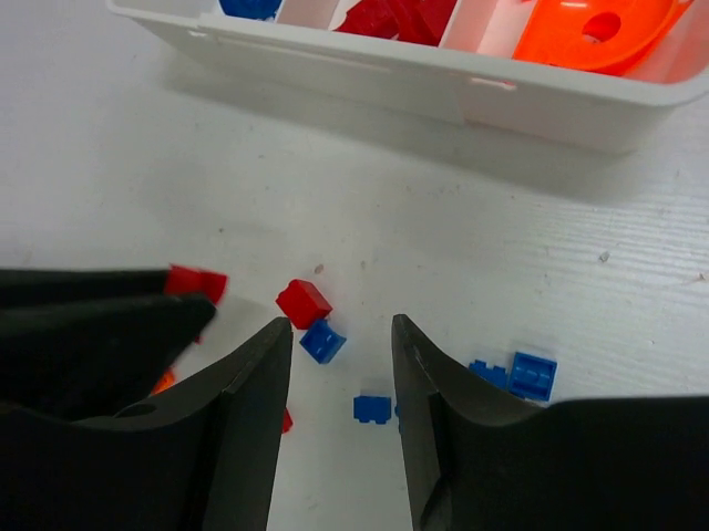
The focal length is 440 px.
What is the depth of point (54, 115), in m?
0.340
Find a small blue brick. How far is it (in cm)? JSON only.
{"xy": [321, 342], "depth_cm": 21.0}
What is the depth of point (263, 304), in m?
0.236
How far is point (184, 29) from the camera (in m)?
0.214
